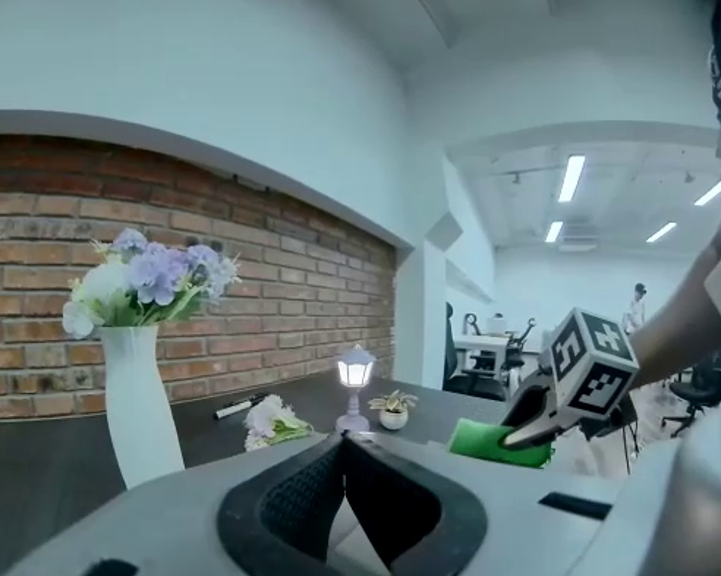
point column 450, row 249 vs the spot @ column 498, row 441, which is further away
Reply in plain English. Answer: point column 450, row 249
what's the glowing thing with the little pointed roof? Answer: a small lantern-style lamp
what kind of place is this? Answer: it looks like an office with a brick wall and desks in the background.
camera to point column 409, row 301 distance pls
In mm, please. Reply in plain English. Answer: I'd estimate 1330 mm.
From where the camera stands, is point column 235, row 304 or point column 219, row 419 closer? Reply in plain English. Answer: Point column 219, row 419 is closer to the camera.
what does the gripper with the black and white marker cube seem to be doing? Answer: handling a green item
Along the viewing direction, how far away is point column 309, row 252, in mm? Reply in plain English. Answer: 853 mm or so.
